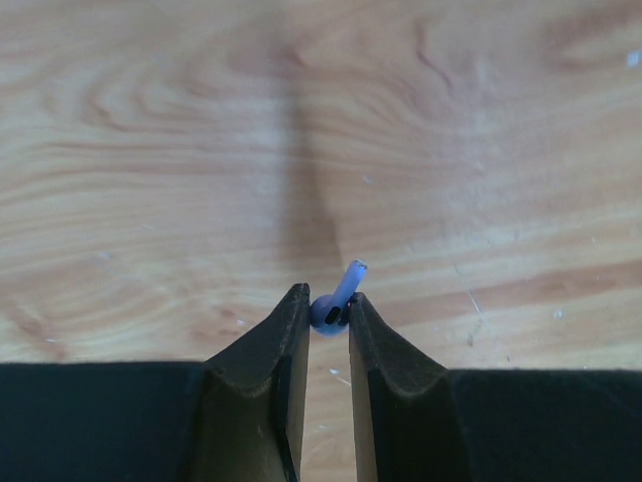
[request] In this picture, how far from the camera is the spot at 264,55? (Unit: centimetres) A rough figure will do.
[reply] It's 13 centimetres away.
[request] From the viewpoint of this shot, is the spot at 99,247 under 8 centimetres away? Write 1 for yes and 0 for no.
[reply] 0
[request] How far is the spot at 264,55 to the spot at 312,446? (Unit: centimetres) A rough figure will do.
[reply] Looks like 19 centimetres.
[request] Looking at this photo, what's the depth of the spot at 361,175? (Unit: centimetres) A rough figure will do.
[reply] Maybe 15 centimetres.
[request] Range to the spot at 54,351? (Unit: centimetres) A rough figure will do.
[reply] Roughly 19 centimetres.
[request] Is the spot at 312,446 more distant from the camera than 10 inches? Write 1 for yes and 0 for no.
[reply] 0
